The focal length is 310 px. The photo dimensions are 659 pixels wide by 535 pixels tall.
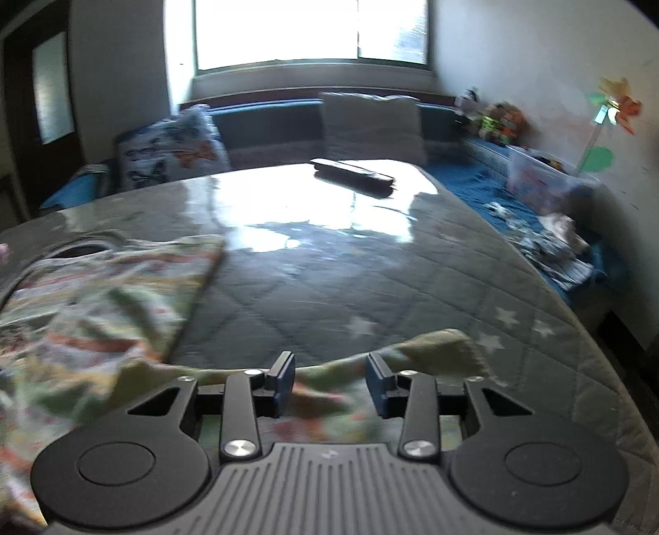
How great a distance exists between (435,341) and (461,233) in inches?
8.01

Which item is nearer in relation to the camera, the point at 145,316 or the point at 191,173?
the point at 145,316

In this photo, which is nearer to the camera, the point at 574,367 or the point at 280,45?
the point at 574,367

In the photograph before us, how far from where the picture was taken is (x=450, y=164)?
166.6cm

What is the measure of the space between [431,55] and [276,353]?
302.3cm

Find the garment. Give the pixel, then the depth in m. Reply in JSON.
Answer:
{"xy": [103, 313], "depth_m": 0.232}

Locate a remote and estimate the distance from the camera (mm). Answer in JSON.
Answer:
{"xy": [352, 175], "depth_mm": 481}

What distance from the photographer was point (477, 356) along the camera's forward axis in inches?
7.41

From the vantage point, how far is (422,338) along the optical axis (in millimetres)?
199

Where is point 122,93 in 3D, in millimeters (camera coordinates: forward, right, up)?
(1387, -1380, 1284)

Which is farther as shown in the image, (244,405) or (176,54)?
(176,54)

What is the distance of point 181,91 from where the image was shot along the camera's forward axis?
1.710 metres

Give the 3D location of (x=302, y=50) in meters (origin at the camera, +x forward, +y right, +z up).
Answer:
(2.039, -0.233, 1.999)

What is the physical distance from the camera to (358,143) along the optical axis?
64.68 inches

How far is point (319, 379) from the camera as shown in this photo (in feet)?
0.606

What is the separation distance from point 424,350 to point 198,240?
259mm

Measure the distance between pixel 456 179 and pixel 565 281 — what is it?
0.890 metres

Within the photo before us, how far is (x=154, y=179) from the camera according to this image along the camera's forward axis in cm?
135.1

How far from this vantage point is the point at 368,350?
211mm
